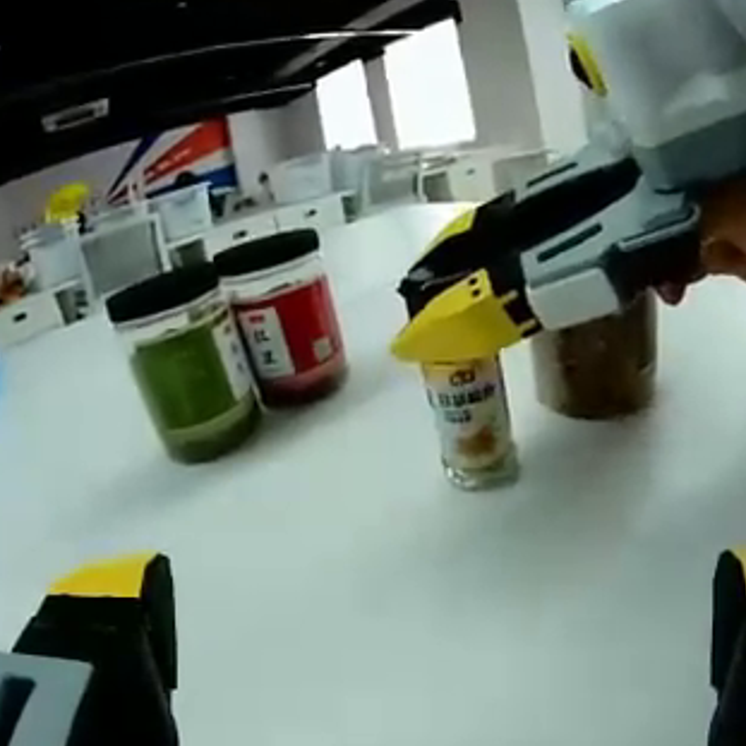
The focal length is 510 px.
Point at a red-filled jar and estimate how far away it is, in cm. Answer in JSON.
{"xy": [272, 274], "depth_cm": 33.9}
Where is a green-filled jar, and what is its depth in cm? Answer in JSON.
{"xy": [171, 320], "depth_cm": 28.5}
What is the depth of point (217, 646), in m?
0.17
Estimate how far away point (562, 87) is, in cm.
414.3
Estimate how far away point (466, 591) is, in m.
0.19
